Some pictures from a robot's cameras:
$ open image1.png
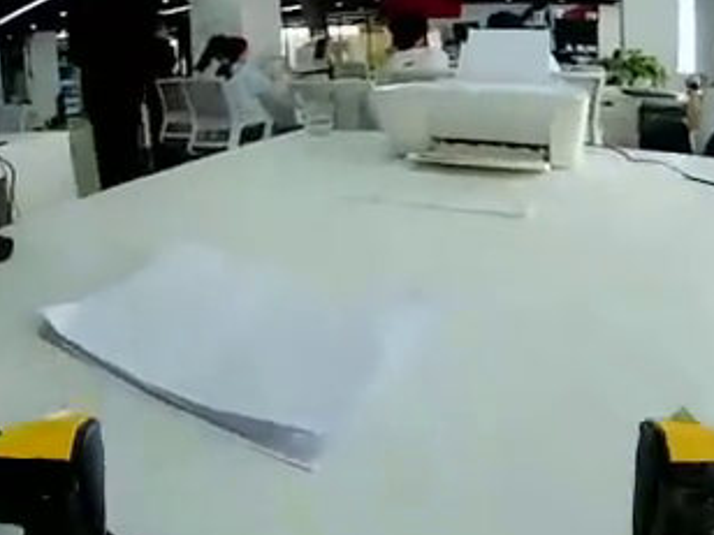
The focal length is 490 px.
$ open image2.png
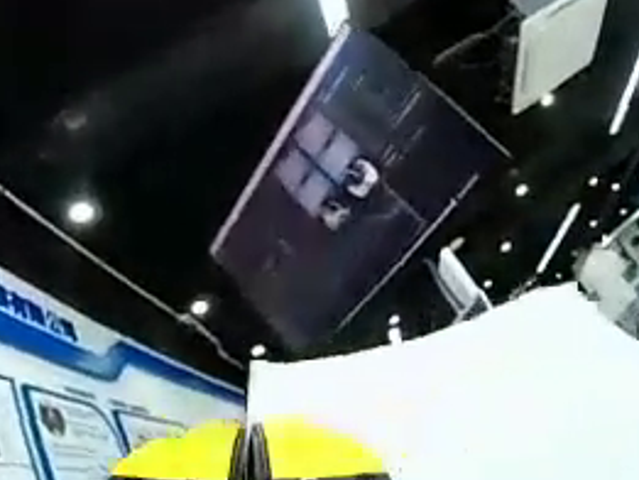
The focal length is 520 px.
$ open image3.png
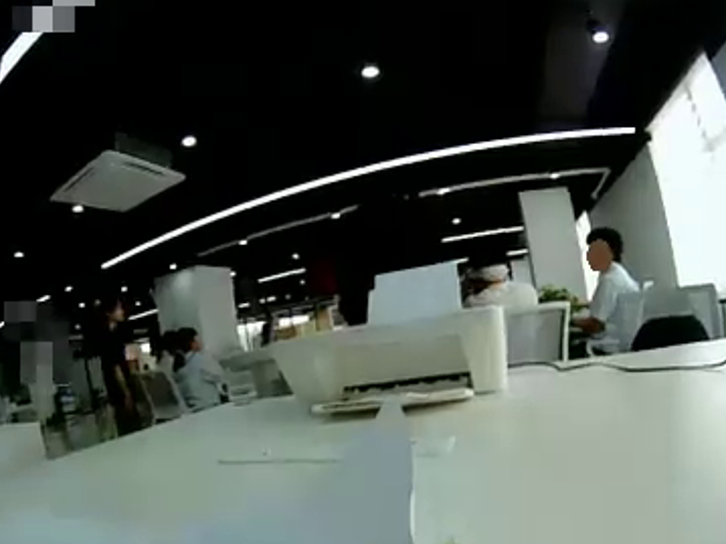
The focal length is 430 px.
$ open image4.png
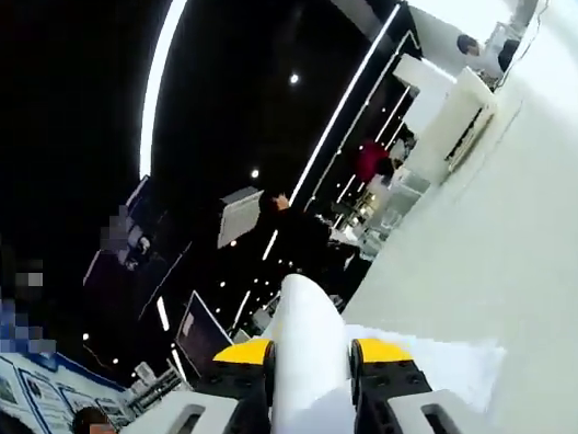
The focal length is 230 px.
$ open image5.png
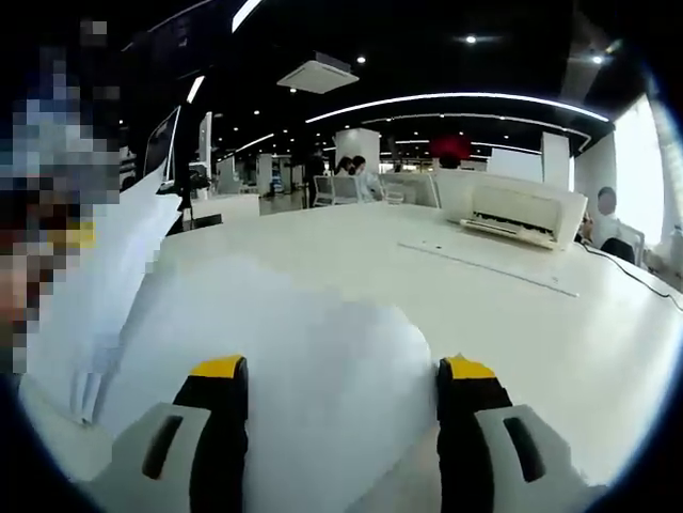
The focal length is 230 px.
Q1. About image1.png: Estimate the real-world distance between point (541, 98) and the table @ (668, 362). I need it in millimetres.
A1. Around 647mm.

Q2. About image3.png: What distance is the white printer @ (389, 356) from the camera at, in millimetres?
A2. Around 755mm.

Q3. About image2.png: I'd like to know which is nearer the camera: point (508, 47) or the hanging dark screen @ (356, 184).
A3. The hanging dark screen @ (356, 184).

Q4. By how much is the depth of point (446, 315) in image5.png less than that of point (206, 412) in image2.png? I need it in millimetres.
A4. 3908mm.

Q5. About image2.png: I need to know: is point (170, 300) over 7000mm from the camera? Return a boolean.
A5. False

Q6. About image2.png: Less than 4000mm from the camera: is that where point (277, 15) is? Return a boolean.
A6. True

